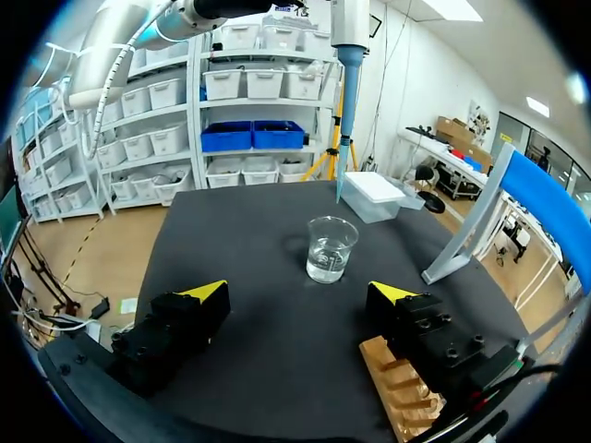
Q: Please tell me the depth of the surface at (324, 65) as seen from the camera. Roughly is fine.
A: Approx. 1.45 m.
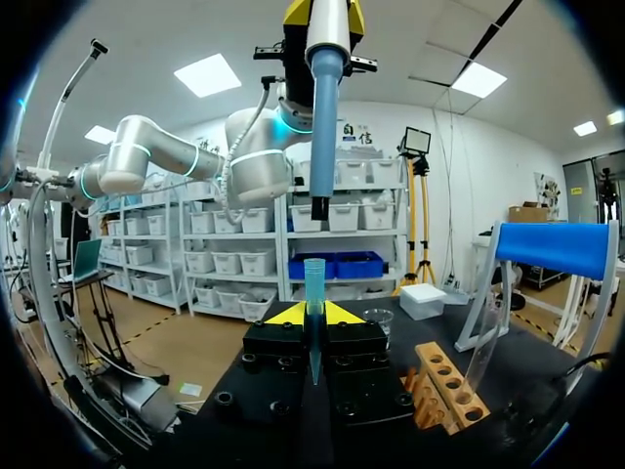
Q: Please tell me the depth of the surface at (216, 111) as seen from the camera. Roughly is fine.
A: Approx. 2.33 m.
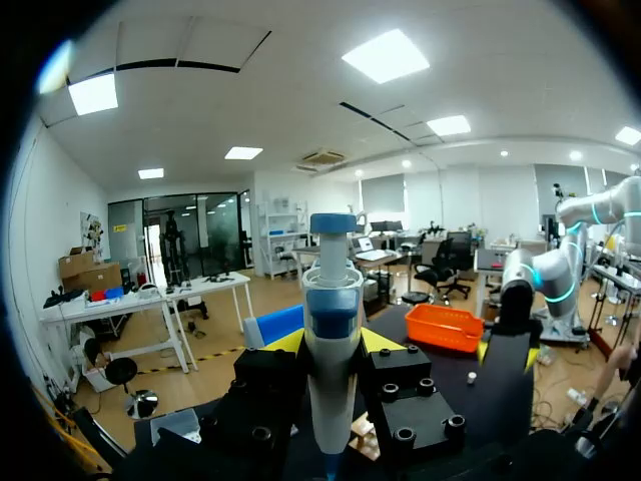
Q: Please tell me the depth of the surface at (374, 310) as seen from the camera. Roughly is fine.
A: Approx. 2.70 m.
